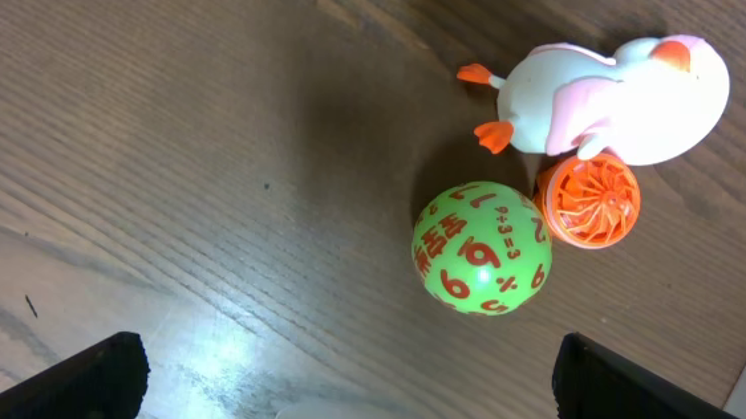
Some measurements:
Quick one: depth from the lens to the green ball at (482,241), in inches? The depth is 7.3 inches.
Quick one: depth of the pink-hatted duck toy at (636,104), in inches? The depth is 8.1 inches.
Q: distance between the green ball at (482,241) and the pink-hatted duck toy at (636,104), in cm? Around 10.6 centimetres, point to point.
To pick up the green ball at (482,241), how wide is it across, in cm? About 5.9 centimetres, judging by the image.
